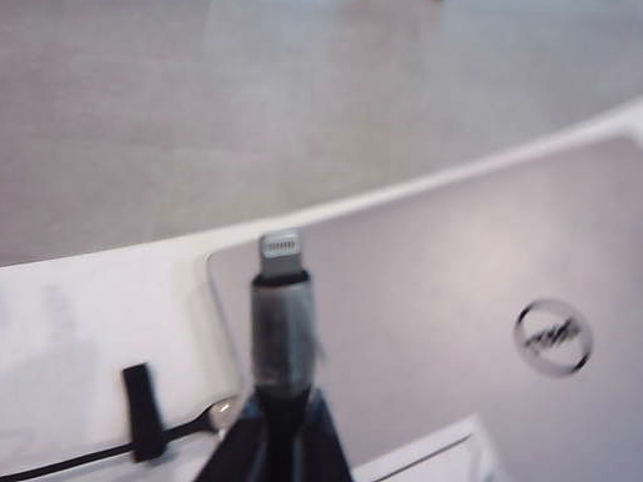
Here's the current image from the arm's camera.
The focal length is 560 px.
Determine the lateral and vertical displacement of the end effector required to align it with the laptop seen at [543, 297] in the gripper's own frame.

123 mm right; 135 mm down.

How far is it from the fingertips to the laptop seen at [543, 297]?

263 mm.

